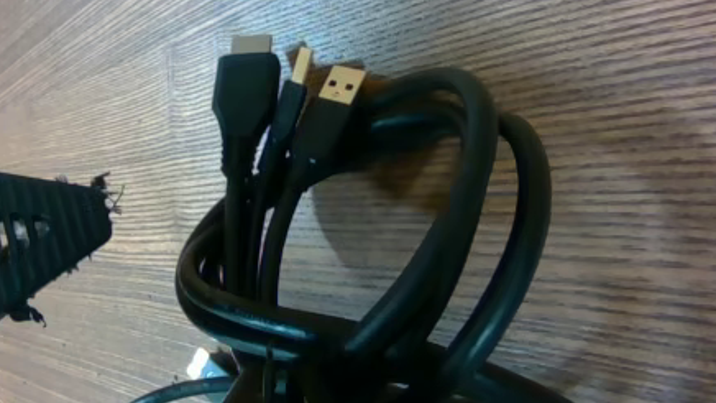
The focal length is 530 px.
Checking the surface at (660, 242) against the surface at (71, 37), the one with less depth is the surface at (660, 242).
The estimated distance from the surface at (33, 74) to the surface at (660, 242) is 34.8 cm.
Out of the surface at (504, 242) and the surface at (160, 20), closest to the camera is the surface at (504, 242).
